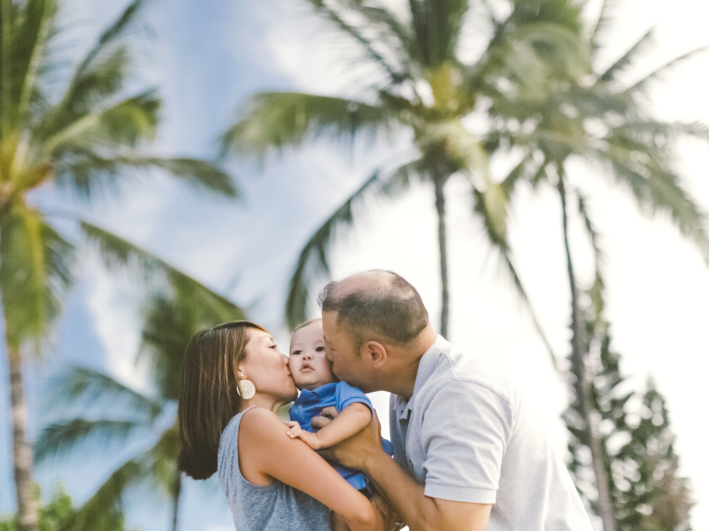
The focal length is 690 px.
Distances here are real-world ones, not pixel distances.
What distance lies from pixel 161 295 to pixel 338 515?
11.1 m

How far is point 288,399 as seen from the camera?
9.94ft

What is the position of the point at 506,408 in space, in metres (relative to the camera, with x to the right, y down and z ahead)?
(0.55, 0.52, 2.49)

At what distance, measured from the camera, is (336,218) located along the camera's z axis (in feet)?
38.6

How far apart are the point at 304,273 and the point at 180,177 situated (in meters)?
3.21

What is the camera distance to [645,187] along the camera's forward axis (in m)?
12.2

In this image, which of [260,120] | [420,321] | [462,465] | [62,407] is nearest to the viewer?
[462,465]

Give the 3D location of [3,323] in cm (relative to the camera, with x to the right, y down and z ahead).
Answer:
(-555, 91, 1075)

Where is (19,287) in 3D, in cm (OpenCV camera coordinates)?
(-506, 33, 1027)

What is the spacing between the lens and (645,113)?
1174cm

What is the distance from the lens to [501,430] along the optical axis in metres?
2.46

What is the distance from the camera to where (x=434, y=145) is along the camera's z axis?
11.9 metres

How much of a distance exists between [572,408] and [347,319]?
26.0m

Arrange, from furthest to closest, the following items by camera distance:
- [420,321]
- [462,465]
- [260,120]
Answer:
[260,120], [420,321], [462,465]

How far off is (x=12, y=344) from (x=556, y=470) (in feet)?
31.4

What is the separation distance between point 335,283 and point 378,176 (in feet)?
31.2

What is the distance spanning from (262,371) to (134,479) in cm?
1217

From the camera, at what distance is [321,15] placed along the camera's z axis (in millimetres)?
11742

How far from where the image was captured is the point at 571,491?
2646mm

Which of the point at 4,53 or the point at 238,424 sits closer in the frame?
the point at 238,424

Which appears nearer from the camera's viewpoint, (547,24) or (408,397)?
(408,397)

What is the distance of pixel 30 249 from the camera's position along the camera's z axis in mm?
10687

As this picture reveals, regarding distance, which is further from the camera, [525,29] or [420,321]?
[525,29]
